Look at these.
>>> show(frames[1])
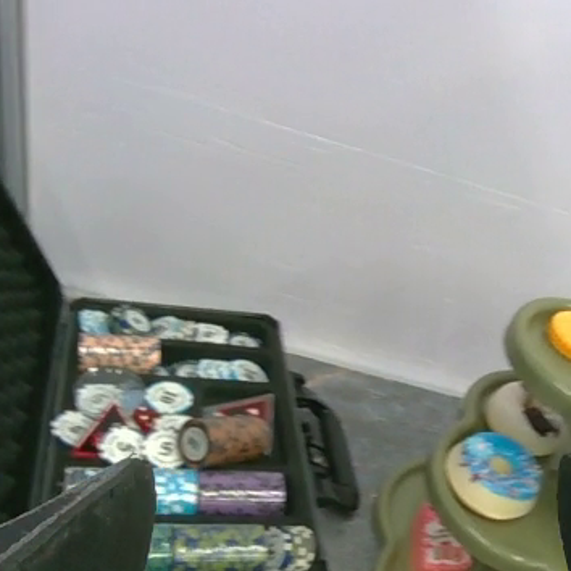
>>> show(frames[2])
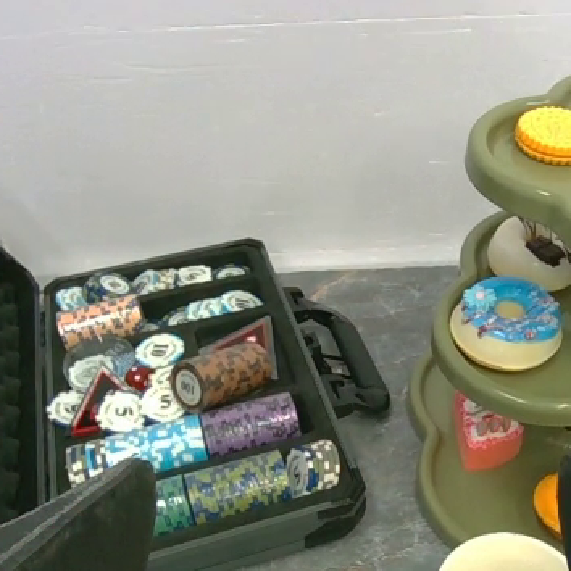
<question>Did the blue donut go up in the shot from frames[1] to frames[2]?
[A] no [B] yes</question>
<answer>B</answer>
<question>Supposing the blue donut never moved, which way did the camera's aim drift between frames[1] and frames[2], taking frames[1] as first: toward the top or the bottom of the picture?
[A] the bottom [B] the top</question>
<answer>A</answer>
